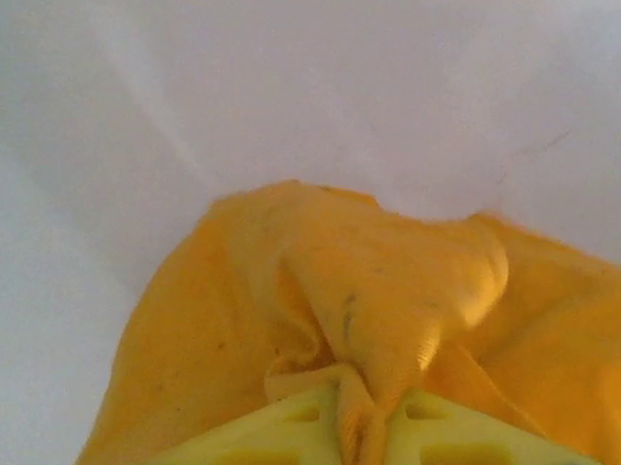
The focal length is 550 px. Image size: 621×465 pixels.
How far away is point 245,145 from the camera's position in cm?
38.6

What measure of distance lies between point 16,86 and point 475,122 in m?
0.328

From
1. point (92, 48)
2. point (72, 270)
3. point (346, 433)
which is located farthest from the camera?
point (92, 48)

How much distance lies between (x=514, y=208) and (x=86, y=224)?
0.294 meters

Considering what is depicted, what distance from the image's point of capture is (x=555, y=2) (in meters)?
0.488

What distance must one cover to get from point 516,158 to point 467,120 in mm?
48

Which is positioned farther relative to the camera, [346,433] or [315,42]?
[315,42]

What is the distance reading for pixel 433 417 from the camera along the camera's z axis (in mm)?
78

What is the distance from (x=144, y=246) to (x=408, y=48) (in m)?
0.257

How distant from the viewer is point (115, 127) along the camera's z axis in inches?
14.84

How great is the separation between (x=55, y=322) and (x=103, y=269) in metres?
0.039

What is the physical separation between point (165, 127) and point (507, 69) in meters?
0.281

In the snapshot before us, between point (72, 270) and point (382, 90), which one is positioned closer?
point (72, 270)

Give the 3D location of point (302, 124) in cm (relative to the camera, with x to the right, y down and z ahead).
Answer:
(-0.5, -7.8, 39.9)

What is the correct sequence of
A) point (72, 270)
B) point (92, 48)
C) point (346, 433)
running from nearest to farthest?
point (346, 433) → point (72, 270) → point (92, 48)

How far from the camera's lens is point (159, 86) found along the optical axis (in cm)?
39.3

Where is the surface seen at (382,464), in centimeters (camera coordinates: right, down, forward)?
(0.9, 2.9, 6.9)

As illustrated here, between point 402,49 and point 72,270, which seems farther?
point 402,49

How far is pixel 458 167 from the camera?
40.5cm

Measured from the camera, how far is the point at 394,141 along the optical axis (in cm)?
40.6

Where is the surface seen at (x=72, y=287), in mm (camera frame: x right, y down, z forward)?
(-139, 32, 336)

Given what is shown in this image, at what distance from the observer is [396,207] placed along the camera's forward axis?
1.263 ft

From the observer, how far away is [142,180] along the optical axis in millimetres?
366
